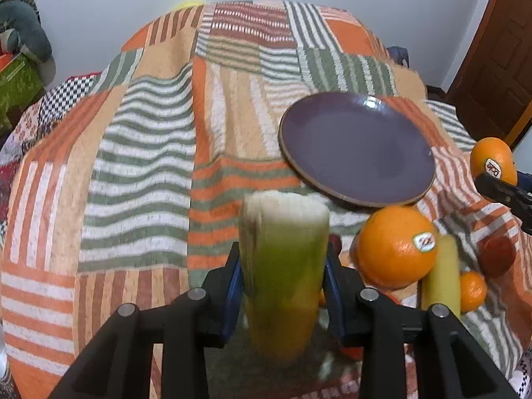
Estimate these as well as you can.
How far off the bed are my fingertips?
49 millimeters
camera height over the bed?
170 millimeters
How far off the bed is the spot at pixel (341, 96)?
21 millimeters
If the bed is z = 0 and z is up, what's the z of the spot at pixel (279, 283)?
78 millimeters
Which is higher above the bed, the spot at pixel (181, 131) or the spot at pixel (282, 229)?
the spot at pixel (282, 229)
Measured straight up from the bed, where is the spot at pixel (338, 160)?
0 millimeters
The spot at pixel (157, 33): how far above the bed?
70 millimeters
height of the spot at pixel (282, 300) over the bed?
71 millimeters
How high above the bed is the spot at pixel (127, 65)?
36 millimeters
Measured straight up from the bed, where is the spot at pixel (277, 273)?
83 millimeters
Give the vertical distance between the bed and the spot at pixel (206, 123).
16 millimeters
